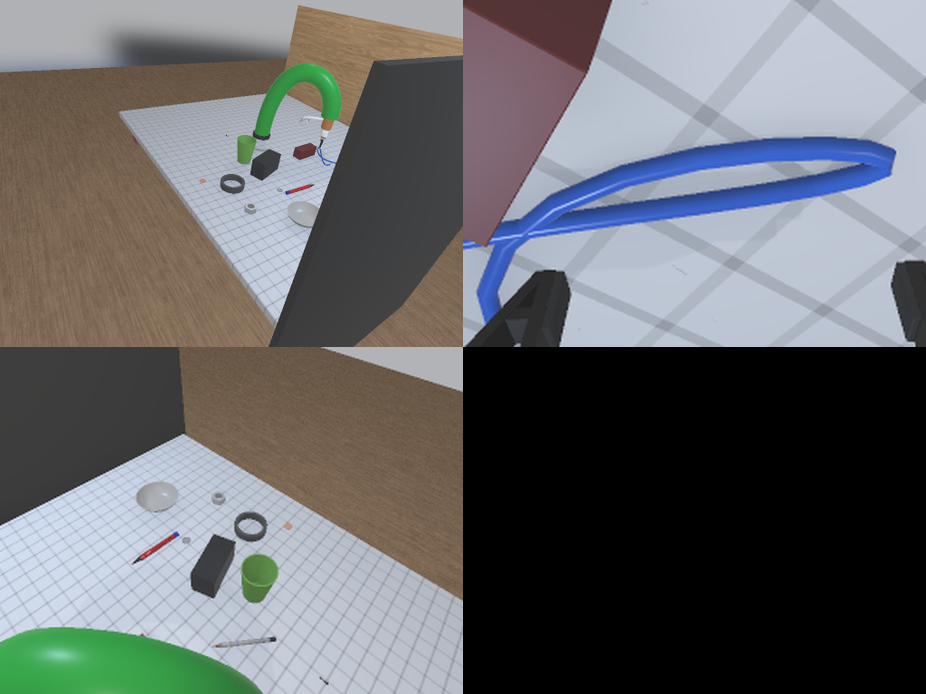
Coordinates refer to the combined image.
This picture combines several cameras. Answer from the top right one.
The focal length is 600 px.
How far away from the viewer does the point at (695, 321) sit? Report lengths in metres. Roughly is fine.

0.20

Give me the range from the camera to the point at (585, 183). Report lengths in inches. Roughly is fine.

6

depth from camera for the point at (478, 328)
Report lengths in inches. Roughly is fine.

8

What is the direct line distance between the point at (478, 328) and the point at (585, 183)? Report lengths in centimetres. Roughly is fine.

8

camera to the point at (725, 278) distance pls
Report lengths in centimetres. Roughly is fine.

18

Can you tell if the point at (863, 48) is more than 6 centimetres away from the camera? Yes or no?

Yes

